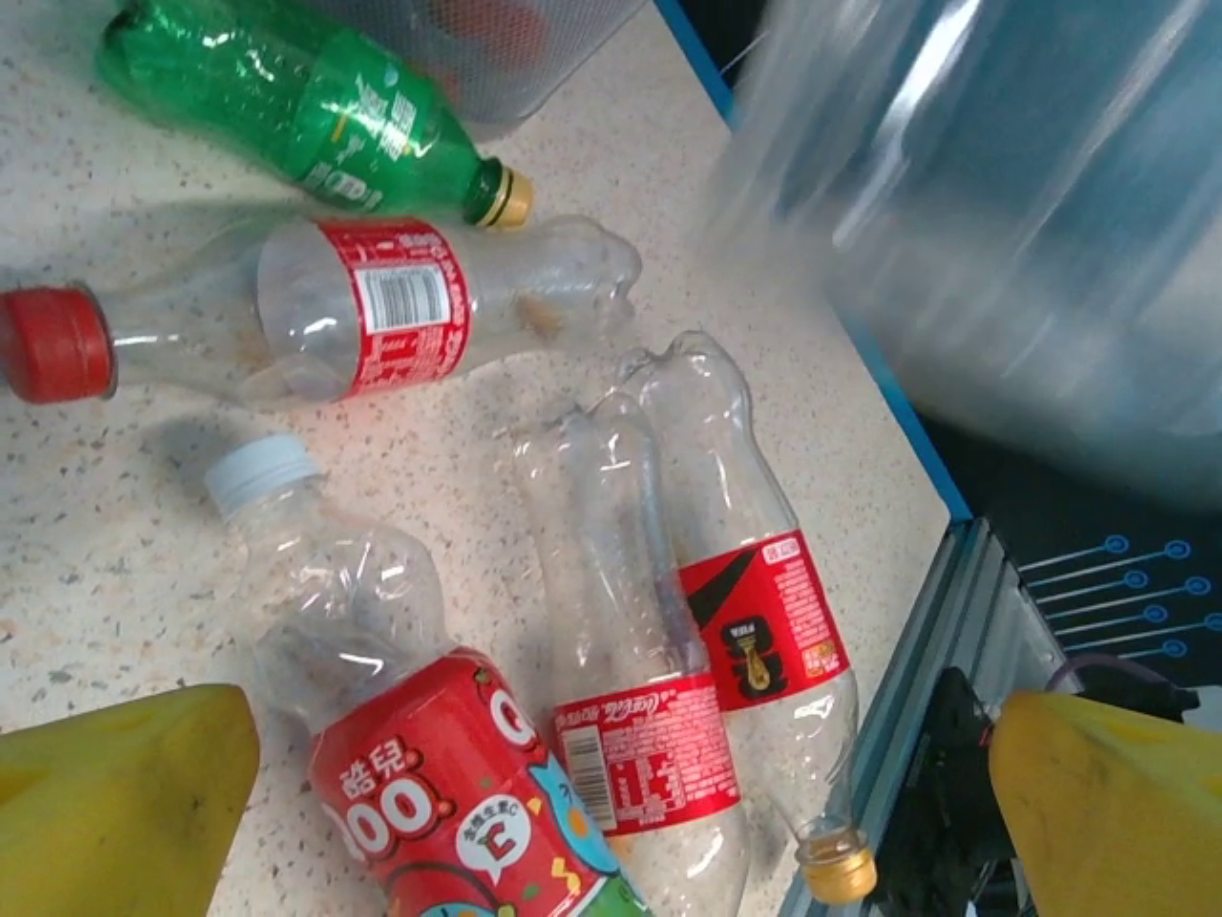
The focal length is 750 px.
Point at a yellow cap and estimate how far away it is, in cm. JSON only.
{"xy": [846, 879], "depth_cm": 31.0}
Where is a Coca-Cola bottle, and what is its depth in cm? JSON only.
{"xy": [298, 310], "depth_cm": 22.5}
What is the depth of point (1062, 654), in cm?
70.1
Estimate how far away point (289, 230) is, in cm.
22.9
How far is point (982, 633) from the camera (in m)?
0.596
